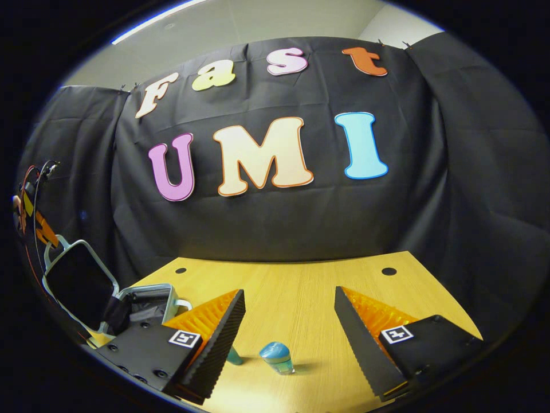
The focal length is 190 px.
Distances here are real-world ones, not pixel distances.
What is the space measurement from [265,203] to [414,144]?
2.324 ft

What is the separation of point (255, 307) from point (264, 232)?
0.339 metres

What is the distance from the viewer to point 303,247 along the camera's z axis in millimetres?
695

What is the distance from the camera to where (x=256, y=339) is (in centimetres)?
32.5

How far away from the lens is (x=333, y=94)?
660 mm

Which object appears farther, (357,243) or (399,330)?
(357,243)

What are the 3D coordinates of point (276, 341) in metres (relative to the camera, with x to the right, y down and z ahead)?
(-0.004, 0.344, 0.312)

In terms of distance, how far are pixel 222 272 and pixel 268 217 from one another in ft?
1.057

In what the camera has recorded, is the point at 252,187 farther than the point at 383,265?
Yes

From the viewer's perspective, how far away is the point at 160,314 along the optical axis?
0.382 m

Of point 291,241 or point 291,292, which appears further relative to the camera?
point 291,241

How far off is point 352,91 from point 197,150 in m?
0.770

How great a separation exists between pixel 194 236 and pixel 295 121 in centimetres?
71.6

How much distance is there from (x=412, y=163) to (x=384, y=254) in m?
0.448

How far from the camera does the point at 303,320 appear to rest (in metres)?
0.373

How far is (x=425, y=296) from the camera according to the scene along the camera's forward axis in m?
0.317

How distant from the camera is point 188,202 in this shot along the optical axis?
0.765 meters

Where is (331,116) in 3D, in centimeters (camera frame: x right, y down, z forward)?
(22.7, -42.9, 66.0)

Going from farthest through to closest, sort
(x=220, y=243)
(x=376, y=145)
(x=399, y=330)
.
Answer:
(x=220, y=243)
(x=376, y=145)
(x=399, y=330)

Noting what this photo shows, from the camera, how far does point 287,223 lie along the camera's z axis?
69.2 cm

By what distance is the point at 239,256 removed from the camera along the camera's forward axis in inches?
30.21

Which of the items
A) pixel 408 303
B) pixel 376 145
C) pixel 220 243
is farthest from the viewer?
pixel 220 243

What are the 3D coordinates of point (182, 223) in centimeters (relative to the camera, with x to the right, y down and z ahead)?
(-43.6, 8.6, 79.0)
